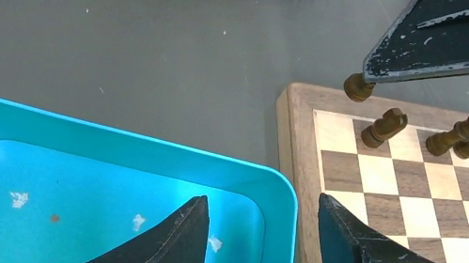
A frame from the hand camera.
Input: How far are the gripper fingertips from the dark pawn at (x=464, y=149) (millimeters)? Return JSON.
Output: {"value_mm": 226}
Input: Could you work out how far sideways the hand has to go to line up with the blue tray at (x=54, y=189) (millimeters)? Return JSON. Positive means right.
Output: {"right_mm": -122}
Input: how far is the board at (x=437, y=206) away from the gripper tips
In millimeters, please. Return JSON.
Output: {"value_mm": 186}
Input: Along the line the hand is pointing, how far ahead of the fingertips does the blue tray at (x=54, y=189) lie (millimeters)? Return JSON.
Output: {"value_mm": 42}
